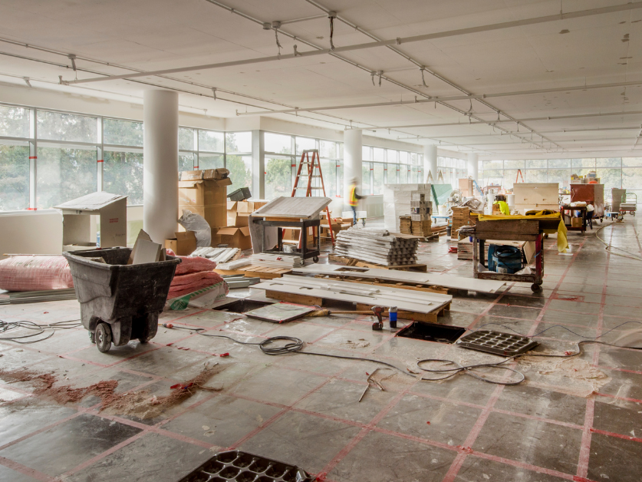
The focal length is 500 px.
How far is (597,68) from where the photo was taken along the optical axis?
31.8ft

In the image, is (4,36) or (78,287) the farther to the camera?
(4,36)

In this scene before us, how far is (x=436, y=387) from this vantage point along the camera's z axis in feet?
12.2

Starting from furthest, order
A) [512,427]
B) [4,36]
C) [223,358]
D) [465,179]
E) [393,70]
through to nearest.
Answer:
[465,179]
[393,70]
[4,36]
[223,358]
[512,427]

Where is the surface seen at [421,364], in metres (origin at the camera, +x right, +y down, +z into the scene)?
(0.86, 1.05, 4.25)

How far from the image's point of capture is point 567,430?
3.02 meters

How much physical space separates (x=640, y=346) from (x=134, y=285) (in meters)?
4.69

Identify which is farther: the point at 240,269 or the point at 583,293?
the point at 240,269

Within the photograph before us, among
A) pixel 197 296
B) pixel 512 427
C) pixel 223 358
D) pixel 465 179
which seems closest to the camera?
pixel 512 427

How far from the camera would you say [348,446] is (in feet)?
9.56

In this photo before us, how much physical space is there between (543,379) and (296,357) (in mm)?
2062

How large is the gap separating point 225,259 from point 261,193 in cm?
758

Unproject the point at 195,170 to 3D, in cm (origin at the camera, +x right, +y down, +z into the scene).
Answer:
(-295, -165, 1202)

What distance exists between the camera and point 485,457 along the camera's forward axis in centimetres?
274

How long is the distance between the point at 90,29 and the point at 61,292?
12.6ft

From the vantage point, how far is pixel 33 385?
3.98m

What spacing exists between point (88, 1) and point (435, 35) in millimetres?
4638

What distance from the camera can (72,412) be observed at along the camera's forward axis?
3476mm

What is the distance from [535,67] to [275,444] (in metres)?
9.23

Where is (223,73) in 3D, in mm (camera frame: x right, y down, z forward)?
(-1957, -3389, 10288)

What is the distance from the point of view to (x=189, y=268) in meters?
6.74

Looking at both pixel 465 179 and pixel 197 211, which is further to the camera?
pixel 465 179

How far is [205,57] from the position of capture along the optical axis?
29.8 ft
